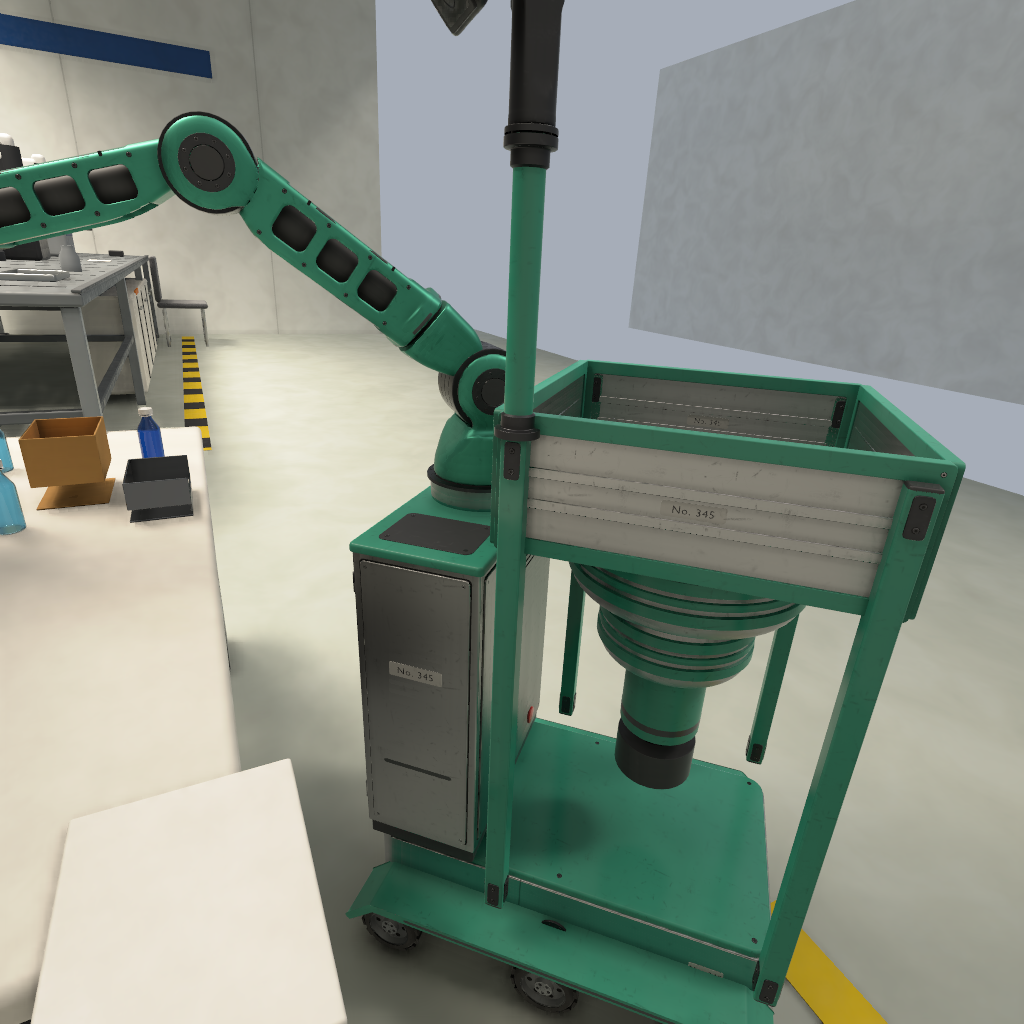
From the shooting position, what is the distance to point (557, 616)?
2.163 m

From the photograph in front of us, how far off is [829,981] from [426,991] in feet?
2.329

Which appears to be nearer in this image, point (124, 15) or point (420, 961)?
point (420, 961)

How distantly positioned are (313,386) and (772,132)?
7.945m

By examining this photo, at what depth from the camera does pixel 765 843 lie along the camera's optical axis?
1.087 meters

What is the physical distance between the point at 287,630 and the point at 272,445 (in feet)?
7.026

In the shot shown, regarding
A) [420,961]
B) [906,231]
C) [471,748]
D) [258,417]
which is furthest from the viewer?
[906,231]

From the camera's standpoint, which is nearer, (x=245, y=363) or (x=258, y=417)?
(x=258, y=417)

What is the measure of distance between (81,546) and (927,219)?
9.173 m

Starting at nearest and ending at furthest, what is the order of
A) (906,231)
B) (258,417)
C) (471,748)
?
(471,748) < (258,417) < (906,231)

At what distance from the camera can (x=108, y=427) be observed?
13.093 ft

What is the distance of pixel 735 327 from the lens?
10038 mm

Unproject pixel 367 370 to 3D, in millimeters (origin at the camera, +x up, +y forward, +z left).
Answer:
(1480, 6405, 1512)

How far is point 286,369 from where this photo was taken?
20.363 ft

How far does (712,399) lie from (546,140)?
0.590 m

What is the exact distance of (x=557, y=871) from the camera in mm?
1019

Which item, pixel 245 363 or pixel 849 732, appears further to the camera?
pixel 245 363

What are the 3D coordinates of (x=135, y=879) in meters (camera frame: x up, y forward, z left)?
(-0.253, 0.421, 0.259)

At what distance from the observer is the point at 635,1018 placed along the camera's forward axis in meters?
1.020

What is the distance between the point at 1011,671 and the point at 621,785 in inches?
64.45

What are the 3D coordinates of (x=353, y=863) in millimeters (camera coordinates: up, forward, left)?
(-717, 1249, 324)

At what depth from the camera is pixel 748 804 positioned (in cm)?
116.4

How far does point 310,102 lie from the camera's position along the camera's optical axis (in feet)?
25.671
